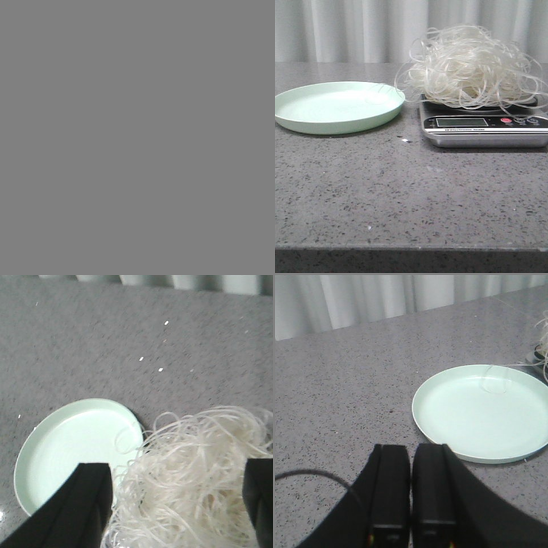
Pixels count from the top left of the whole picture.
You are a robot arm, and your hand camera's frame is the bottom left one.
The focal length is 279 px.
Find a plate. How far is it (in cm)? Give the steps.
Position in the image: (71, 446)
Opposite edges: (14, 472), (140, 426)
Apparent size = √((140 − 14)² + (472 − 426)²) = 134 px
Physical size ≈ 18.3 cm
Distance from the camera = focal length × physical size ÷ apparent size = 279 × 18.3 ÷ 134 = 38.1 cm
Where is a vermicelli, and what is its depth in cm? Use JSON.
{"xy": [190, 474], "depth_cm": 26.2}
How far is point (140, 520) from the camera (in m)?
0.265
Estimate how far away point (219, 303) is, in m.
0.528
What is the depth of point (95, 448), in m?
0.406
